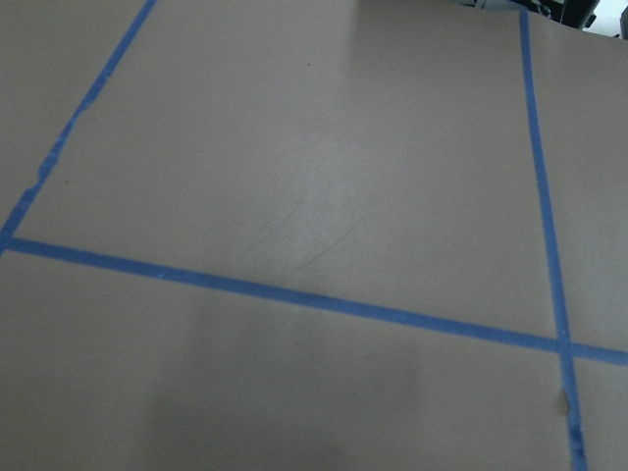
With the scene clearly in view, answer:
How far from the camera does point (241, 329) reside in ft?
0.985

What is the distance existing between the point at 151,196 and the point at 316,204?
0.413 ft

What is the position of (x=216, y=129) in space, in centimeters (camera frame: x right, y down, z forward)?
(-8.4, -8.9, 38.6)

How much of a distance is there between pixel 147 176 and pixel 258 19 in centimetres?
22.4

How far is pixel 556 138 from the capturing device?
0.433m

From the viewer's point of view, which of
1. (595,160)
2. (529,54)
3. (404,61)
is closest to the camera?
(595,160)

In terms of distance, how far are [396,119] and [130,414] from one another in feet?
1.049

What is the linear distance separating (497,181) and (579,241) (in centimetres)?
8.2

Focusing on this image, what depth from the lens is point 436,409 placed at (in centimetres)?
29.0

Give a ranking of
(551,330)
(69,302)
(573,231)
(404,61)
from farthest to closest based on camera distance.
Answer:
(404,61) > (573,231) > (551,330) > (69,302)

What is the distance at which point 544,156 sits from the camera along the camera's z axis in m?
0.419

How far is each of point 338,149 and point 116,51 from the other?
227 millimetres

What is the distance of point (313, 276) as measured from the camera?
0.327 metres

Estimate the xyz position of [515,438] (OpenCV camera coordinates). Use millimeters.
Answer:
(127, 129, 287)

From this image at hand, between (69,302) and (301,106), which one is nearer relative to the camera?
(69,302)

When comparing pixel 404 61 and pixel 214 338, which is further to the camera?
pixel 404 61

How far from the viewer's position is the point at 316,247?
33.9 cm

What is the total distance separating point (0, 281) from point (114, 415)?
12.1 centimetres

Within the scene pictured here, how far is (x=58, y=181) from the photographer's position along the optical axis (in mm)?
341

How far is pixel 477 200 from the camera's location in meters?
0.382

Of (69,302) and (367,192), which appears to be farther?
(367,192)

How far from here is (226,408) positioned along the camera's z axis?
0.274 metres

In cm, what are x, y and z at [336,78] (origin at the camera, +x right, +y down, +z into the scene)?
(2.0, -14.9, 43.7)
